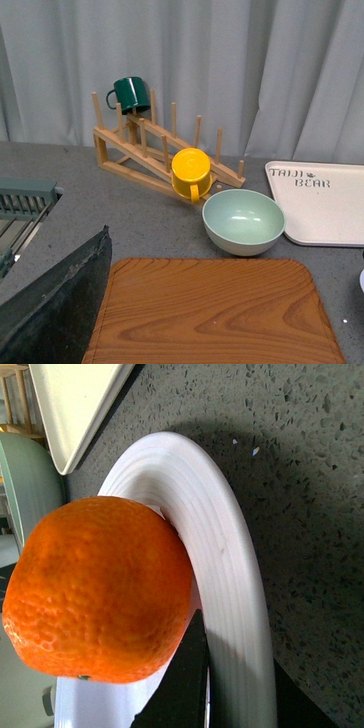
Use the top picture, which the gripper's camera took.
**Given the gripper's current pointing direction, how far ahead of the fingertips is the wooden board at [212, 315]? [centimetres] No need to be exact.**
18 cm ahead.

